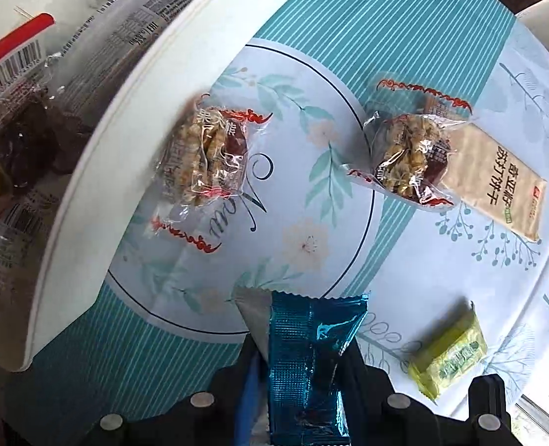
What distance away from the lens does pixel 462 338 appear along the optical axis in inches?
6.64

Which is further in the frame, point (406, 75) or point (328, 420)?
point (406, 75)

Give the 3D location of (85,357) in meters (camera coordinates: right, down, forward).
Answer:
(-0.144, 0.093, 0.179)

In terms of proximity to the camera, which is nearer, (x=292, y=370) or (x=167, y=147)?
(x=292, y=370)

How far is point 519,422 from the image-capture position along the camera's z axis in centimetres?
20.6

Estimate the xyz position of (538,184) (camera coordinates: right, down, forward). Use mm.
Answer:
(209, -41, 175)

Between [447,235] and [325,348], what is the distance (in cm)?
13.5

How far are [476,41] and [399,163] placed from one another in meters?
0.15

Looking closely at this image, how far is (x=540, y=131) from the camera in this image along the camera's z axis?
0.578 feet

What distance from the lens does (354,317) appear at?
9.6 centimetres

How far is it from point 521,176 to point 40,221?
1.109 feet

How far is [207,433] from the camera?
0.209 feet

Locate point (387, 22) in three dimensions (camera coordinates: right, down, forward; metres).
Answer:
(0.075, -0.147, 0.173)

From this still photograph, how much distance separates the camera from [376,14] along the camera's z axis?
17.3 cm

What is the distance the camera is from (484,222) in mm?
179

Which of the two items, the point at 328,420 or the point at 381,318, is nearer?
the point at 328,420

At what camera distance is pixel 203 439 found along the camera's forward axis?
62 millimetres

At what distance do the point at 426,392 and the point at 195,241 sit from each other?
19.1cm

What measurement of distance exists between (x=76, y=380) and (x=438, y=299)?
0.921 feet

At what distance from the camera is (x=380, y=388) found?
7.7 cm

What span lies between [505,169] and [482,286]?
0.09 metres
